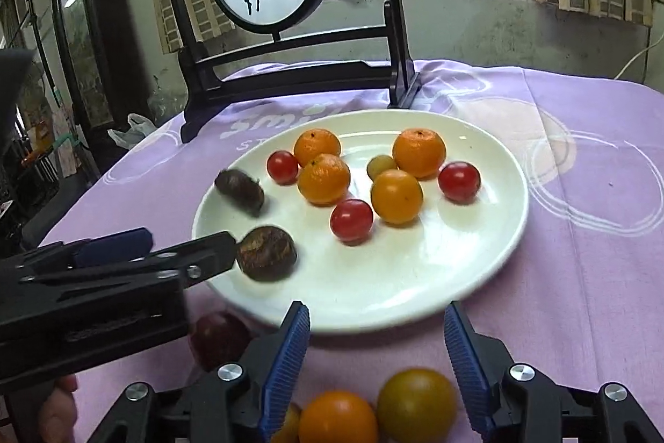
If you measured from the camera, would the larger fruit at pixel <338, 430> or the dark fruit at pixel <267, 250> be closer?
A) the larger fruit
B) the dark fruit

A

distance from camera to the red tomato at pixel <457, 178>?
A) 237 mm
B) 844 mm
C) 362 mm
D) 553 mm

A

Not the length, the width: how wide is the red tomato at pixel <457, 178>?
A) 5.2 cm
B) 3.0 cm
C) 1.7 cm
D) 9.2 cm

B

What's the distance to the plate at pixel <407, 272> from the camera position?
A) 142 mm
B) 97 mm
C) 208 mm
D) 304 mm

C

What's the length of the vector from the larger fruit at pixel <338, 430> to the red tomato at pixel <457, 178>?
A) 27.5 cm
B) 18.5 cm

B

